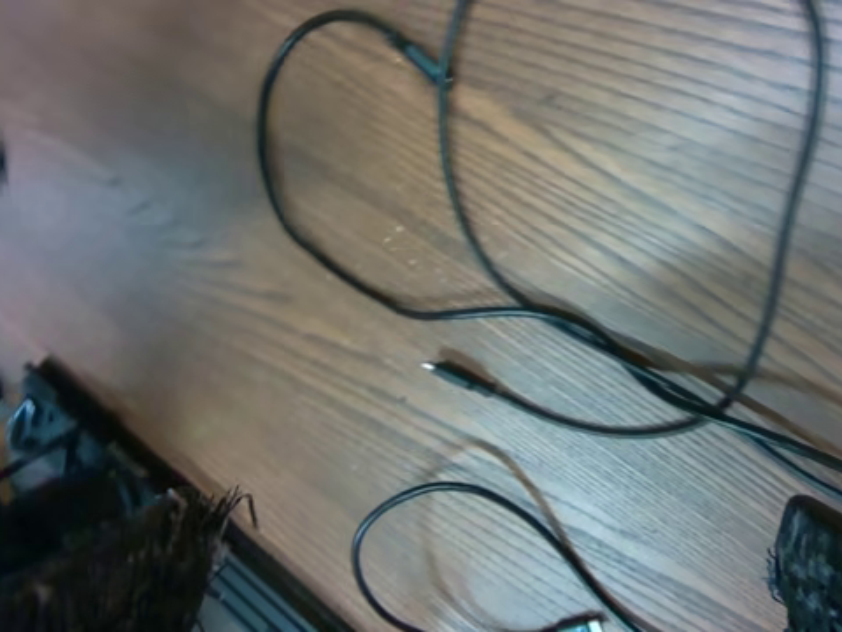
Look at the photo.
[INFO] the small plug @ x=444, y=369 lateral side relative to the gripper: left
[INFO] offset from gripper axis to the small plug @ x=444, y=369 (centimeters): left: 3.5, down: 9.1
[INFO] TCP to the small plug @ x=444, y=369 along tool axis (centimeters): 20.8
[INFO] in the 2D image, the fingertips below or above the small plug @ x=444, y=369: below
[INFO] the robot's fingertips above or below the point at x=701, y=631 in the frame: above
